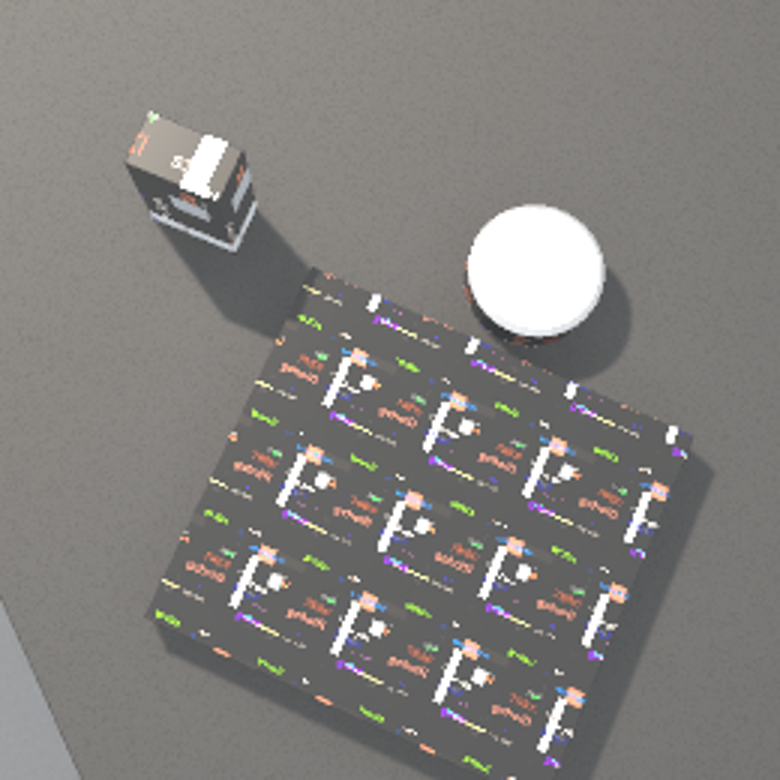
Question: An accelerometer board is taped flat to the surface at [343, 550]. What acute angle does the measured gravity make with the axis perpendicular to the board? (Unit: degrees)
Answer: 0°

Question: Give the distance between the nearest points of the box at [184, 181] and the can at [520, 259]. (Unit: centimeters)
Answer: 14.2 cm

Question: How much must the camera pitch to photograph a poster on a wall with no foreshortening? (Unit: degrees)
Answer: 79°

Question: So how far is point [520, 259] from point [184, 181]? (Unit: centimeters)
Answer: 21.2 cm

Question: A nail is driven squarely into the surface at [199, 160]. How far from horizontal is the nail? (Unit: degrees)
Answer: 90°

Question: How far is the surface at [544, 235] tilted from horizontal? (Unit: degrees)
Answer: 0°

